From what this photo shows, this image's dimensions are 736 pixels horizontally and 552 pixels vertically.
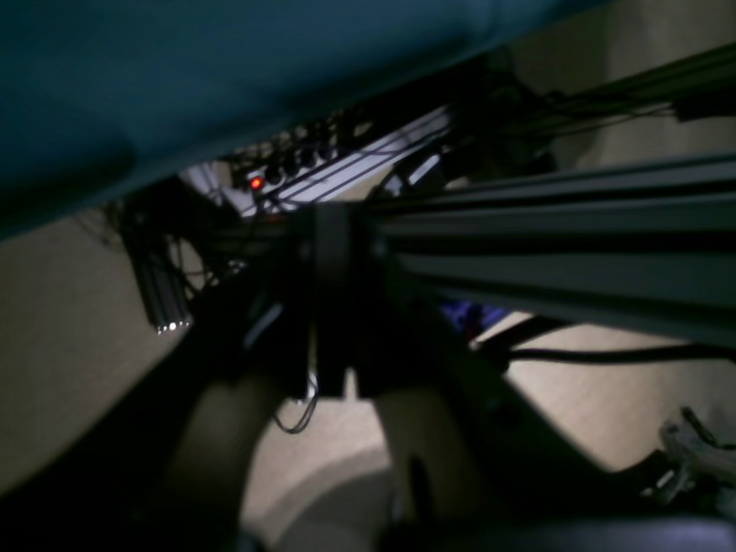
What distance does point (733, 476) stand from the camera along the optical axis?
1.620m

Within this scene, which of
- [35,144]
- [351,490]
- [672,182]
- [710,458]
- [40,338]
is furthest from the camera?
[710,458]

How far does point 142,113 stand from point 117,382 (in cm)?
79.9

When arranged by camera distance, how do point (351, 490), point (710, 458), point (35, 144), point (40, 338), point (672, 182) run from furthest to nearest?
point (710, 458) > point (351, 490) > point (40, 338) > point (672, 182) > point (35, 144)

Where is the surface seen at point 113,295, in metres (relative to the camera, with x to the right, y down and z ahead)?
(-0.461, 0.035, 0.788)

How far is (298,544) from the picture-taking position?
3.151 ft

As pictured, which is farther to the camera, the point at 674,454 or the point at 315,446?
the point at 674,454

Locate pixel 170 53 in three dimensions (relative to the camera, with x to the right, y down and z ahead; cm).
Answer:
(-6.6, -7.5, 14.8)

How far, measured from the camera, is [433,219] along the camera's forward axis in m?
0.280

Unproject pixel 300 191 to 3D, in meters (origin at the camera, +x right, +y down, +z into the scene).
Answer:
(-0.143, -0.177, 0.942)

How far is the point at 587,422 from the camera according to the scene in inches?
59.82

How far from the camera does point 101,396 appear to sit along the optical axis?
78.9 cm

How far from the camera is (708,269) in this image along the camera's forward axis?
16.7cm

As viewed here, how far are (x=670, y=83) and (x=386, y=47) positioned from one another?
39.78 inches

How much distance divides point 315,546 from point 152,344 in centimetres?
56.2

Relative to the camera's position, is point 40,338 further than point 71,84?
Yes

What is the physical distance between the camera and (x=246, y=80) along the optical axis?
162 mm

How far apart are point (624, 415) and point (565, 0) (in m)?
1.676

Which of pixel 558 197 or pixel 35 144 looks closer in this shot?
pixel 35 144

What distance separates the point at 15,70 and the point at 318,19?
10.3cm

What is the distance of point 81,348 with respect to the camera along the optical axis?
2.519 feet

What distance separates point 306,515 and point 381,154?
0.805 metres

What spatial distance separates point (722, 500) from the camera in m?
1.679
